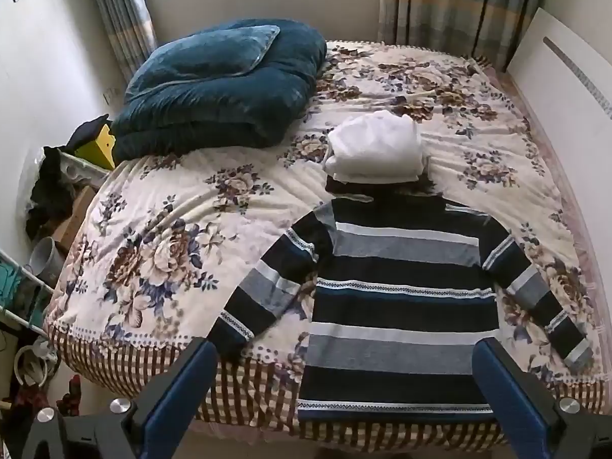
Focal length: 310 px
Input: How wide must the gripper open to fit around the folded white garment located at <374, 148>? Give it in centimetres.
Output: about 25.6 centimetres
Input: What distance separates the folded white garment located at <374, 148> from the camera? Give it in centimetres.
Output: about 79.2 centimetres
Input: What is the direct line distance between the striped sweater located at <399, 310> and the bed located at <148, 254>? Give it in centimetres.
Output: about 71.6 centimetres
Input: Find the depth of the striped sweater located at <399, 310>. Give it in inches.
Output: about 27.3 inches
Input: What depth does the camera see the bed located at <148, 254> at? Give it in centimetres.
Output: about 77.0 centimetres
